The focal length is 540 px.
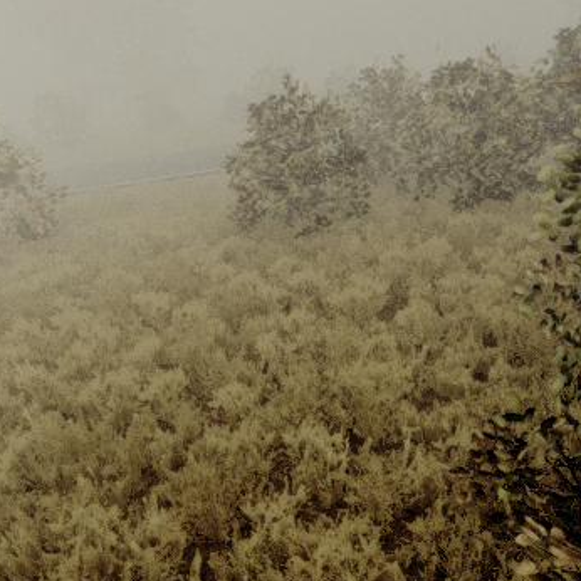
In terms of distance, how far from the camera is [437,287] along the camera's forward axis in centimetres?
821

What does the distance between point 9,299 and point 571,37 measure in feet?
37.3

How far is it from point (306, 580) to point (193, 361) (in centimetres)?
331

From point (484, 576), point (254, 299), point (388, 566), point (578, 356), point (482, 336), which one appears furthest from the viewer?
point (254, 299)

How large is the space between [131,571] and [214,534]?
748 mm

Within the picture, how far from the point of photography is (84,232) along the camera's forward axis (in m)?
12.7

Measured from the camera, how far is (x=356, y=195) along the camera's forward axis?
10927 millimetres

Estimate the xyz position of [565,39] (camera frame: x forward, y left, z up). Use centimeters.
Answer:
(1099, -541, 499)

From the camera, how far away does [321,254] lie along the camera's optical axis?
28.2 ft

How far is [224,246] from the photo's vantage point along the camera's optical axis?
33.9 feet

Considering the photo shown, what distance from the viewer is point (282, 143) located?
10.4 meters

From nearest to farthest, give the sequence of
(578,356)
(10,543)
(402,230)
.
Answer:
(578,356), (10,543), (402,230)

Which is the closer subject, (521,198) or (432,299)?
(432,299)

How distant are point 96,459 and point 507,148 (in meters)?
9.21

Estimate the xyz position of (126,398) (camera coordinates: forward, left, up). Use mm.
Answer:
(5904, 1839, -1203)

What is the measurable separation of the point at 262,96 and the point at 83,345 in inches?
1155

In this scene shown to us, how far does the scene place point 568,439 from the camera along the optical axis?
4.91m

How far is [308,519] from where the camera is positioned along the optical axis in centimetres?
451

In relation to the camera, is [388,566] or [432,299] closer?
[388,566]

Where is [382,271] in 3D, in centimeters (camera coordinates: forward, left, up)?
(855, -142, 31)

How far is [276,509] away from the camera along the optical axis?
389 cm
